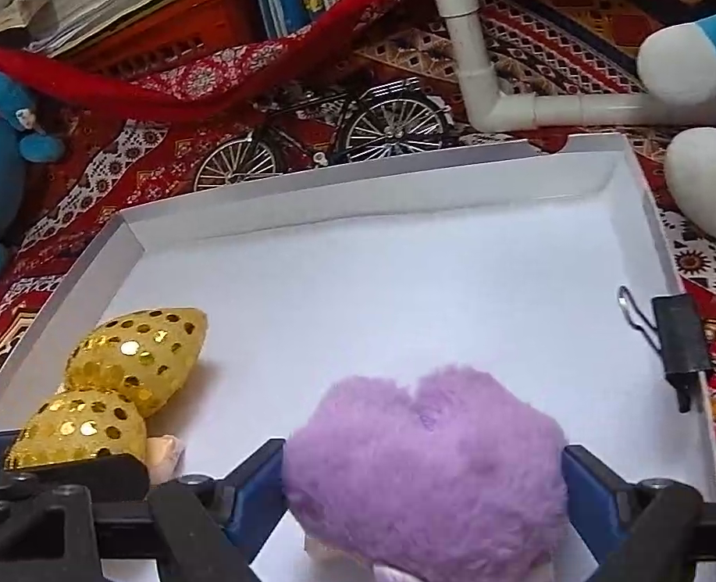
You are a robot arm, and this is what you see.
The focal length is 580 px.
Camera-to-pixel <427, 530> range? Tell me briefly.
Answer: It's about 112 millimeters away.
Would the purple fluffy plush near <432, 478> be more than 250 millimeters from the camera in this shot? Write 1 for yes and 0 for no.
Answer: 0
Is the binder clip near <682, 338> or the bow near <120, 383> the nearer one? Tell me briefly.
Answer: Should be the binder clip.
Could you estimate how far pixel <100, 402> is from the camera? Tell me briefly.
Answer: Its depth is about 206 millimeters.
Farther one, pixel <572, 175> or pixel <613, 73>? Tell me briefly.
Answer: I think pixel <613, 73>.
